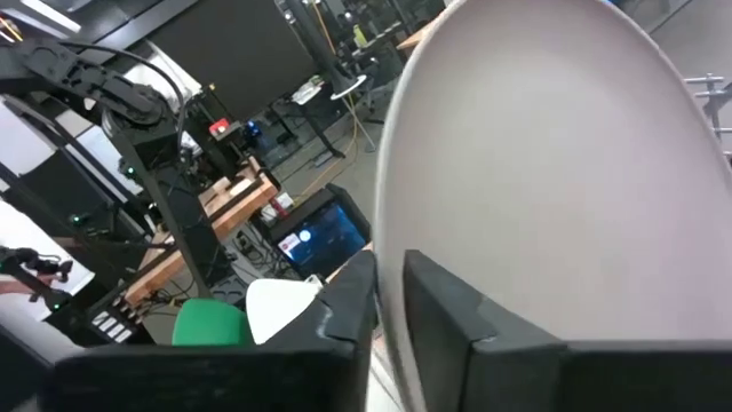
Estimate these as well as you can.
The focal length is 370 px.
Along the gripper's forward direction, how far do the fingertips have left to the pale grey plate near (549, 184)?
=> Around 0.055 m to go.
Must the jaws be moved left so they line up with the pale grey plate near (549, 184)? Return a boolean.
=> false
